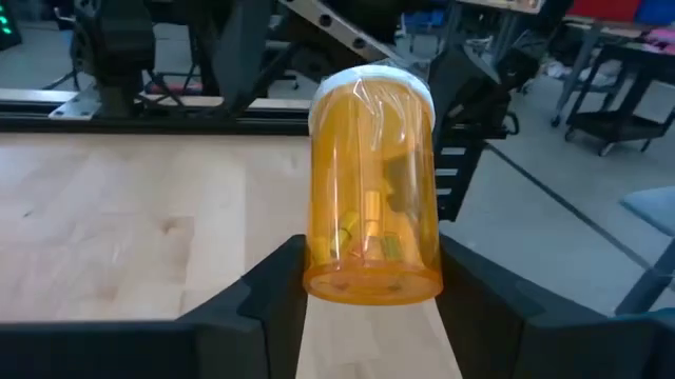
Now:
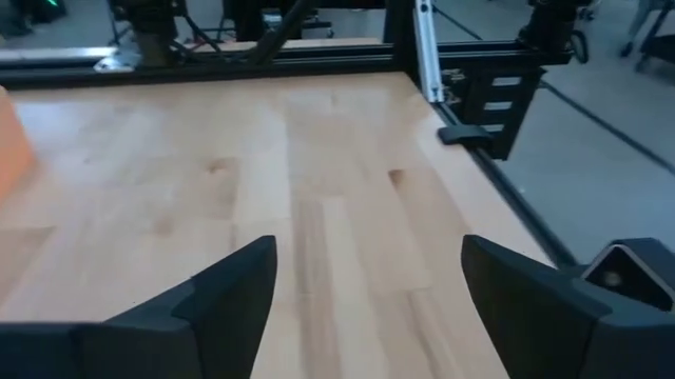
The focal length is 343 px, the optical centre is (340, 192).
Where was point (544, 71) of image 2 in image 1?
[486, 143]
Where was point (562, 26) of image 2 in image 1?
[499, 108]
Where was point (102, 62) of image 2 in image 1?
[60, 109]
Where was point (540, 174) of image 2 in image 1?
[487, 230]
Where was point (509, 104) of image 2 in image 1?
[456, 171]
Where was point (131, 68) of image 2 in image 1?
[89, 117]
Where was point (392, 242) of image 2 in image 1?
[343, 311]
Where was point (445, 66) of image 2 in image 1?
hidden
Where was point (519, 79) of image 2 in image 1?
[464, 150]
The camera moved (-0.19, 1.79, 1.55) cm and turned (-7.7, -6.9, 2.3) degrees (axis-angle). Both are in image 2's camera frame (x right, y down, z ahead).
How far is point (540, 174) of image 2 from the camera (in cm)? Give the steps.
Match in image 1: (487, 230)
Lens distortion: small
Corrected for the turn = (487, 230) rotated by (7.7, 6.9, -2.3) degrees = (539, 178)
Parallax in y = 178 - 174 = 4 px, too small to triangulate
Estimated depth: about 161.0 cm
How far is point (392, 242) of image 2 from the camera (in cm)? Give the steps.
Match in image 1: (343, 311)
Lens distortion: small
Corrected for the turn = (343, 311) rotated by (7.7, 6.9, -2.3) degrees = (387, 261)
Parallax in y = 261 - 242 = 19 px
Pixels from centre = 261 - 192 = 69 px
Depth = (focal length * move down - pixels from centre * move ahead) / parallax = (343 * 1.79 - 69 * 1.55) / 19 = (613.97 - 106.95) / 19 = 507.02 / 19 = 26.7 cm
